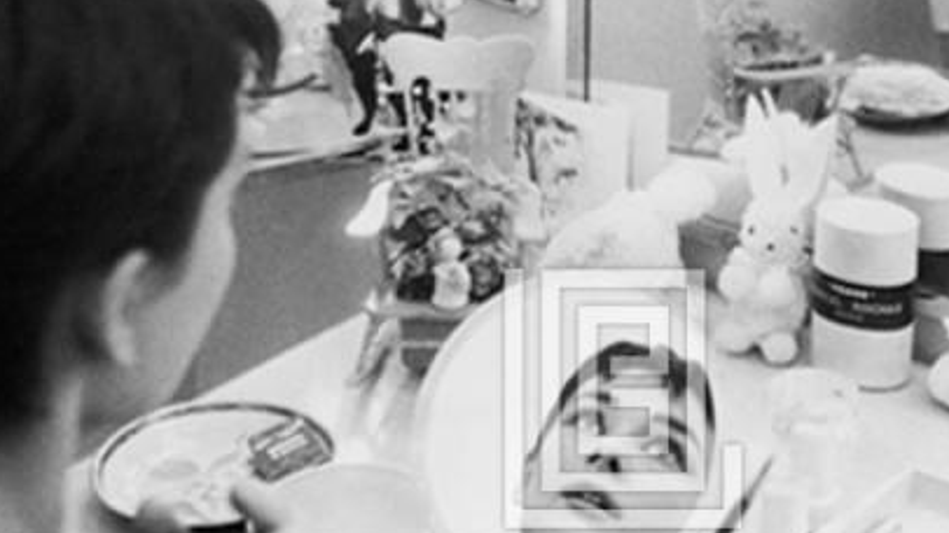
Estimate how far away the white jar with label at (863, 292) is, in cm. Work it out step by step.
Opposite edges: (870, 196), (861, 388)
Actual span ≈ 14.3 cm
Span in pixels = √((870 - 861)² + (388 - 196)²) = 192 px
Focal length ≈ 1840 px
Distance from the camera = focal length · actual span / span in pixels = 1840 · 14.3 / 192 = 137.0 cm
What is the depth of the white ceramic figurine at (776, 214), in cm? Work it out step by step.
Opposite edges: (772, 97), (739, 354)
Actual span ≈ 20.0 cm
Span in pixels = √((772 - 739)² + (354 - 97)²) = 259 px
Distance from the camera = focal length · actual span / span in pixels = 1840 · 20.0 / 259 = 142.1 cm
